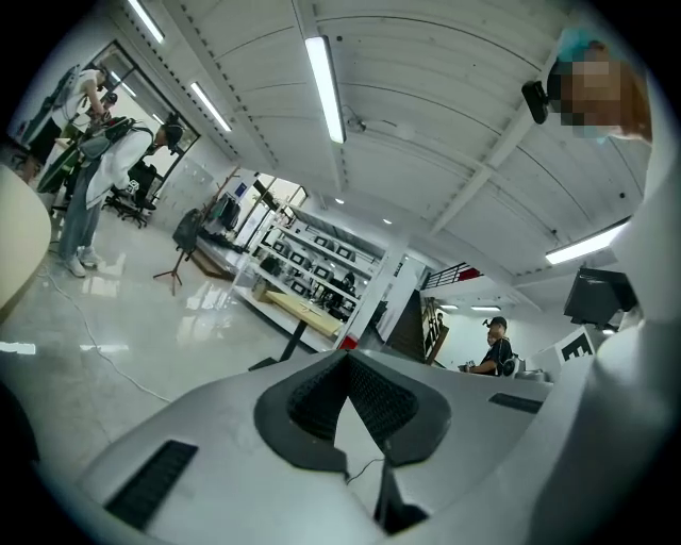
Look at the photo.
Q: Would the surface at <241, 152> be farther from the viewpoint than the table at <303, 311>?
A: yes
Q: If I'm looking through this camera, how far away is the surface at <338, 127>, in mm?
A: 1410 mm
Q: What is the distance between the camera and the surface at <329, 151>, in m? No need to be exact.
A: 2.05 m
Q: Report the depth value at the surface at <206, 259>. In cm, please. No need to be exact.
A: 288 cm
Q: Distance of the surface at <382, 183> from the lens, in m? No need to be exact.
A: 2.48 m
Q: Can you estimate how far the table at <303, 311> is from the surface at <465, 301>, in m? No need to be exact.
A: 5.89 m
